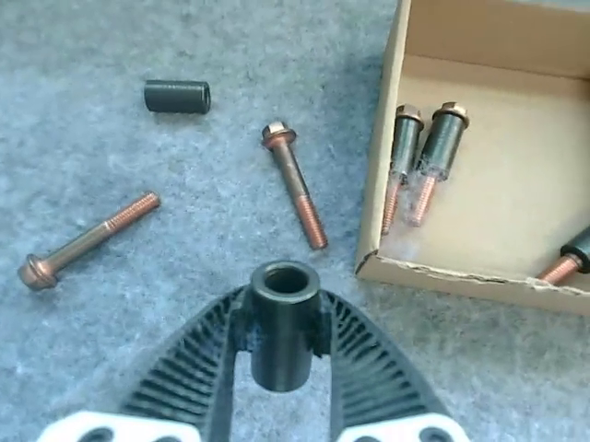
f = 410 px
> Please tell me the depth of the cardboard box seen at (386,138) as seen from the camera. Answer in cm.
18.7 cm
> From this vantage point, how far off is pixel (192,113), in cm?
24.8 cm
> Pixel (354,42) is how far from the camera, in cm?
27.2 cm
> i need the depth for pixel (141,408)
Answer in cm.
7.9 cm
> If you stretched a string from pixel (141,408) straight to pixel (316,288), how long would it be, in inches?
2.0 in
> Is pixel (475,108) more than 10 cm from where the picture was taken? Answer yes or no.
yes
